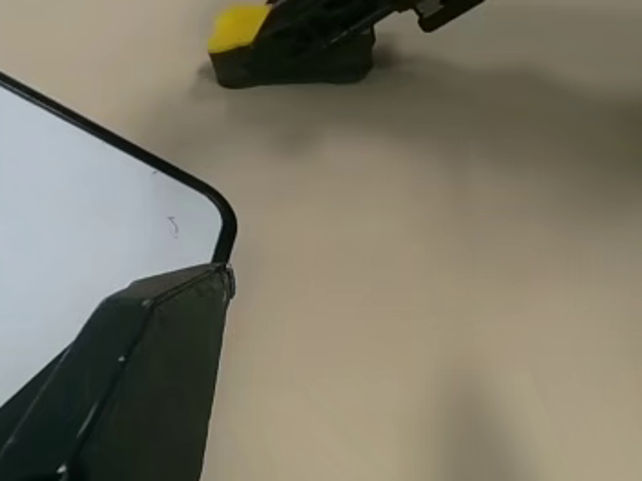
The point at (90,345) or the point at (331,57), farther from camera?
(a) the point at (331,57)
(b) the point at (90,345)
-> a
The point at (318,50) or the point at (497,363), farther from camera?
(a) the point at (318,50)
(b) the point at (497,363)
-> a
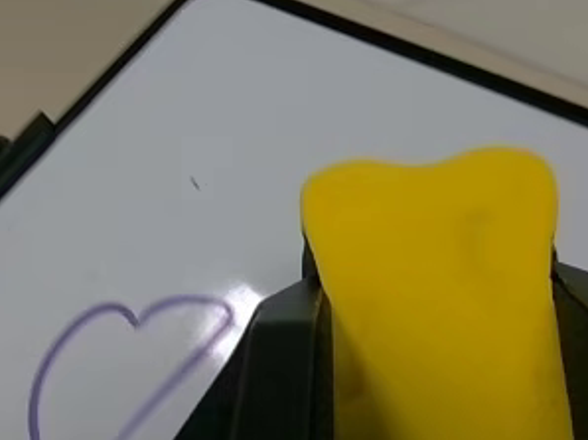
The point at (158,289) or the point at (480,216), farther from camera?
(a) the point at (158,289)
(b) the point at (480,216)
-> a
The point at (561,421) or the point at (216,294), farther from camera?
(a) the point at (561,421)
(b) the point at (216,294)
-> b
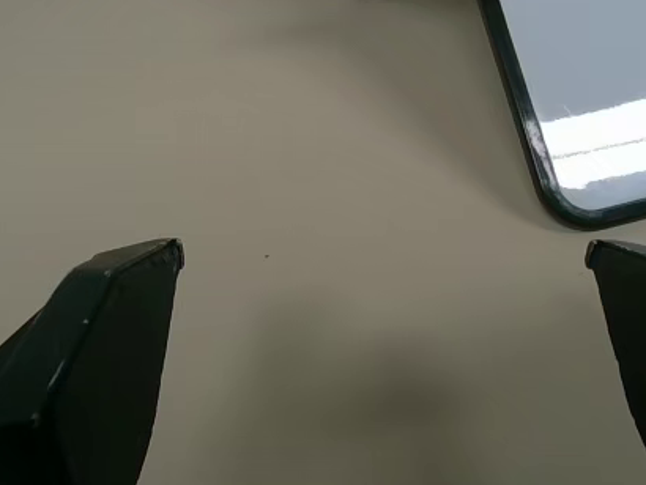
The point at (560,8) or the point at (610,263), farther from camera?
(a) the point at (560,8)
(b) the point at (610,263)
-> a
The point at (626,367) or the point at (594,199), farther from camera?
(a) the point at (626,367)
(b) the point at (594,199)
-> b
